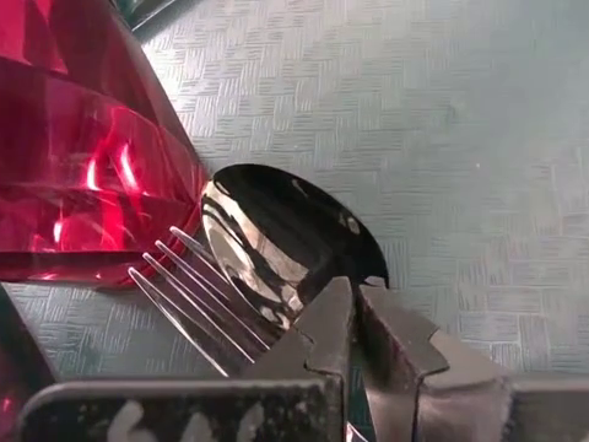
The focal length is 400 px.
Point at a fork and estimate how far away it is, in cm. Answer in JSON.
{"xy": [194, 296], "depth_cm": 13.4}
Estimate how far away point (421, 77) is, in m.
0.166
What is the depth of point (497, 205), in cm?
14.6
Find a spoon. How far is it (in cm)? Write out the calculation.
Position in the image: (290, 240)
Edges: (218, 265), (345, 208)
Size in pixels = sqrt((345 - 218)^2 + (265 - 208)^2) = 139 px
Actual size: about 4.2 cm
Distance from the camera = focal length * actual size / size in pixels = 400 * 4.2 / 139 = 12.1 cm
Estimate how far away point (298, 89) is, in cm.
17.1
